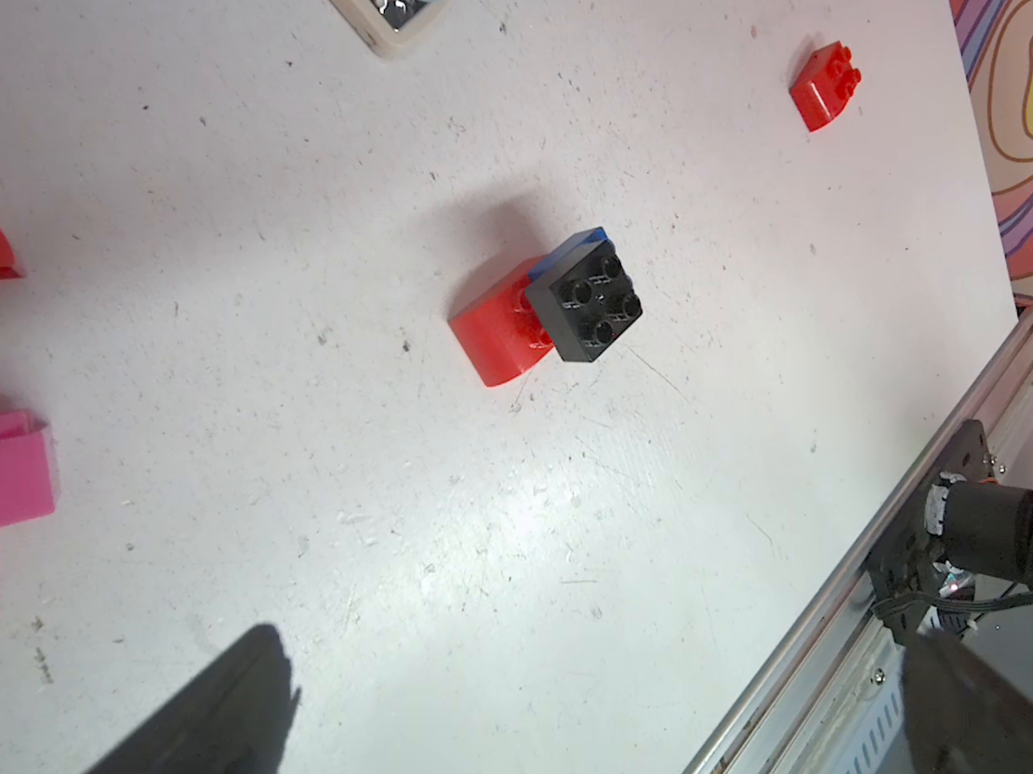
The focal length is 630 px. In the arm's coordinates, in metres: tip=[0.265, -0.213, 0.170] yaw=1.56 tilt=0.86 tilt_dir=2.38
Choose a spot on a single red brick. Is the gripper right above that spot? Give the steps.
Single red brick: pixel (824, 86)
Spot straight below the gripper: (307, 511)
Error right in the image: about 0.303 m
Error up in the image: about 0.224 m
Image right, in the arm's axes = (cos(yaw), sin(yaw)) = (cos(1.56), sin(1.56)) = (0.011, 1.000)
Image up, in the arm's axes = (-sin(yaw), cos(yaw)) = (-1.000, 0.011)
Move = error right * image right + error up * image up = 0.303 * (0.011, 1.000) + 0.224 * (-1.000, 0.011) = (-0.221, 0.305) m
New position = tip + move = (0.265, -0.213) + (-0.221, 0.305) = (0.044, 0.092) m
Distance to move = sqrt((-0.221)^2 + 0.305^2) = 0.377 m
Lined up (within 0.02 m)? 0.377 >= 0.02, so no
